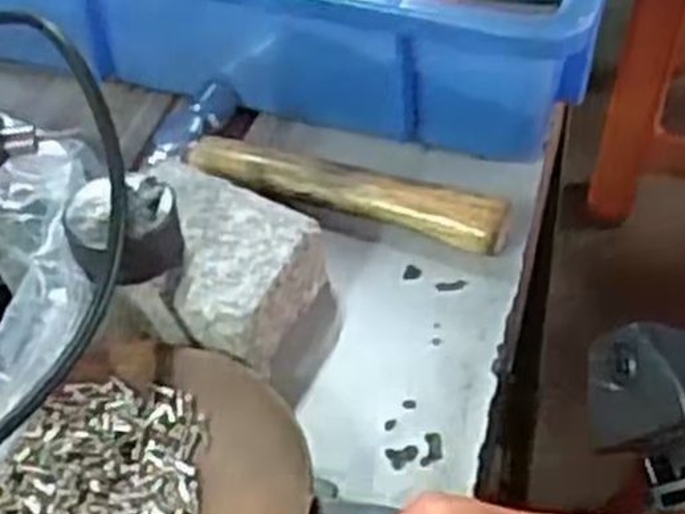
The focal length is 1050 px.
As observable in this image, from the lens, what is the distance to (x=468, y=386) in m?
0.356

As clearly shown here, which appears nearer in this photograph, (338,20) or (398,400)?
(398,400)

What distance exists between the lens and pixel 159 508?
0.315m

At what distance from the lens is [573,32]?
0.375m

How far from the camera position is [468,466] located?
0.334m

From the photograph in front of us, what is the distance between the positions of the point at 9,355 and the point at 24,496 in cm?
4.7

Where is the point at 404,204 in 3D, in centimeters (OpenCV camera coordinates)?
(2.4, -2.0, 40.4)

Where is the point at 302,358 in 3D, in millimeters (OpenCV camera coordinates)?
(-14, 35, 368)

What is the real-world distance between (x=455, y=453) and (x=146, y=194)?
0.445 feet

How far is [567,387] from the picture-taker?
123.0 centimetres

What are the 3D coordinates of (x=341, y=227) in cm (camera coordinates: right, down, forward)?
(-0.1, -1.2, 41.3)

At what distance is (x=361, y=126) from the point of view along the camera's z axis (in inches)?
18.31

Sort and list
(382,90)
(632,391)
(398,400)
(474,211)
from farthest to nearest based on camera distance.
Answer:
(382,90) > (474,211) > (398,400) > (632,391)

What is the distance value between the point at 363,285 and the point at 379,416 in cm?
6.1

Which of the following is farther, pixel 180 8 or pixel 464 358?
pixel 180 8

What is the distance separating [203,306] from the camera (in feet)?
1.146

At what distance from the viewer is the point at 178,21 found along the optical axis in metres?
0.441

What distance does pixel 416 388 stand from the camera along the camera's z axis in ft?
1.169

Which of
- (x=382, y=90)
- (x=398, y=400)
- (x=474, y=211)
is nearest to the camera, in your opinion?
(x=398, y=400)

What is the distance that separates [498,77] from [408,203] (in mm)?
61

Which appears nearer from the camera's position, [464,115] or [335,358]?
[335,358]

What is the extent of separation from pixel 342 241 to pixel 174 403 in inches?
3.99

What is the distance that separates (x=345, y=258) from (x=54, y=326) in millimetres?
113
